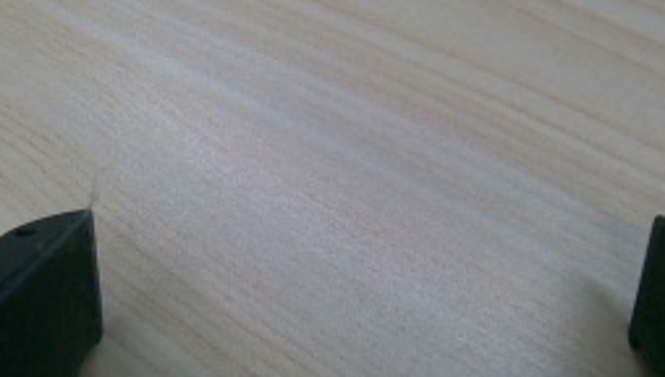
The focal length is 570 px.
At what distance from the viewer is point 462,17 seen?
5.23 inches

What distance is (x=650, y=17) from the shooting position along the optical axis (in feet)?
0.441

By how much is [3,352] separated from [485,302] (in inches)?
2.96

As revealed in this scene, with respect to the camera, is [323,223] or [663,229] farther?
[323,223]

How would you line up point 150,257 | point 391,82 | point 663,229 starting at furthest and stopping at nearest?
point 391,82 > point 150,257 > point 663,229

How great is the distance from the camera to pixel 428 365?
9.6 centimetres

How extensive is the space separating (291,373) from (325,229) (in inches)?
1.06

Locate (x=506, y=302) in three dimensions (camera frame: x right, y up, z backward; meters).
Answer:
(0.031, -0.020, -0.102)

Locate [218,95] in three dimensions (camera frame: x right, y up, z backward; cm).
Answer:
(-2.4, 2.0, -12.0)

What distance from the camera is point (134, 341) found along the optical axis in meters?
0.096

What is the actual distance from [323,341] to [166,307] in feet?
0.092

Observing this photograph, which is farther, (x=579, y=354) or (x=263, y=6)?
(x=263, y=6)

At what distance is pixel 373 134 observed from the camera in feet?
0.384

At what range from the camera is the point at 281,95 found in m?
0.121

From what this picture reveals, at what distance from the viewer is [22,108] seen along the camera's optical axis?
117 millimetres

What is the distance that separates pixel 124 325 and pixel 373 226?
0.157 feet

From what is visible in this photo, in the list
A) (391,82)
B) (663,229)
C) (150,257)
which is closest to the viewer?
(663,229)

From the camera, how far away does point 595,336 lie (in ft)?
0.326

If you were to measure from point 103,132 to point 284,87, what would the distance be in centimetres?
3.9

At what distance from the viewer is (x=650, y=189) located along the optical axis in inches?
4.46

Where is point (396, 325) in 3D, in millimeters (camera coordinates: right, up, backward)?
(11, -24, -99)

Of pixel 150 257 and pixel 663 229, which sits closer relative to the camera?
pixel 663 229

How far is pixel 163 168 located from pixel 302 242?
3.2 cm
